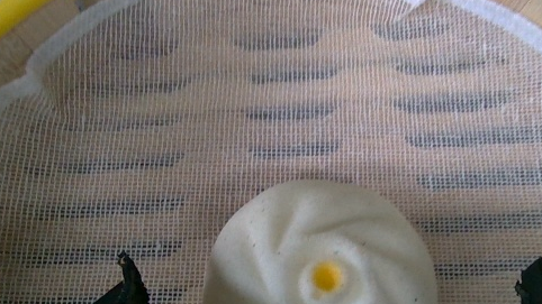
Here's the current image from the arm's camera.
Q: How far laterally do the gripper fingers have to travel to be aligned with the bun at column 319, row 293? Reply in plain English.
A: Lining my fingers up with the bun at column 319, row 293 takes a sideways move of 0.4 cm to the left.
